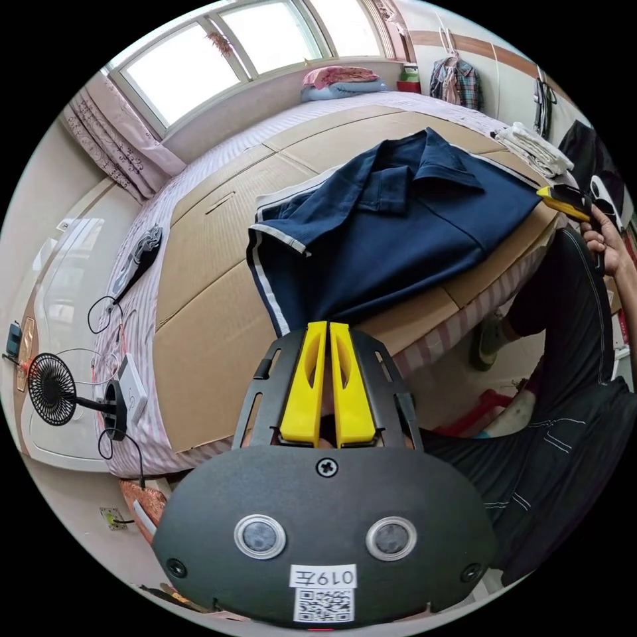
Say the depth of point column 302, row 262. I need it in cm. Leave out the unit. 42.5
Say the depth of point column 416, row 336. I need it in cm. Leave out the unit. 33.9
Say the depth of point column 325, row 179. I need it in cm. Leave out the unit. 52.0
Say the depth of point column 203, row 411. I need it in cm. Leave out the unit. 40.1
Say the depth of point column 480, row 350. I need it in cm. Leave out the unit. 97.1
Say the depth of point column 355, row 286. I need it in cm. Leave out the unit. 38.0
